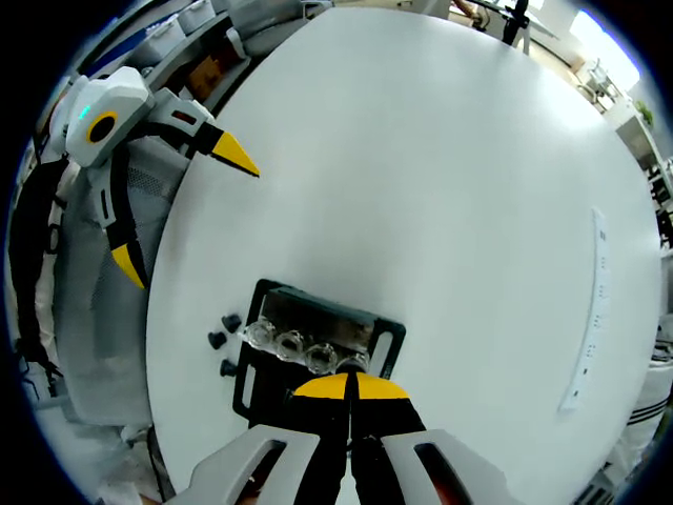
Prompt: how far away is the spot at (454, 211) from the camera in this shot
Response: Roughly 18.7 centimetres from the viewpoint.

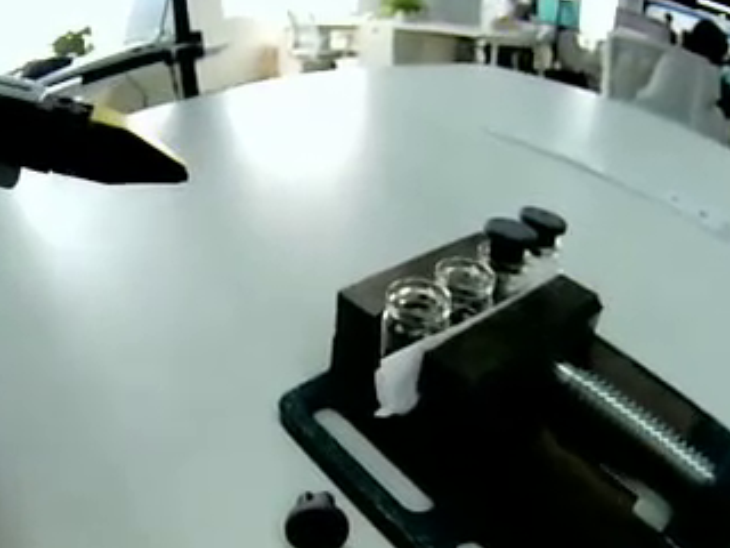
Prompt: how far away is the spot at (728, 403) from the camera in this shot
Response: Roughly 18.4 centimetres from the viewpoint.

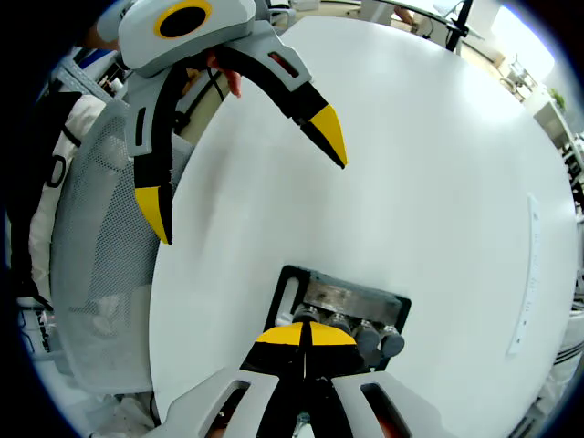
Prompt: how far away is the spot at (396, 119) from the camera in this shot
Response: Roughly 20.9 centimetres from the viewpoint.

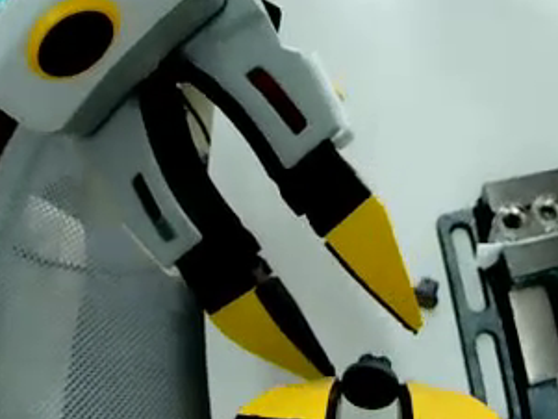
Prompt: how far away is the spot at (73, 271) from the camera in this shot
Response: Roughly 26.4 centimetres from the viewpoint.

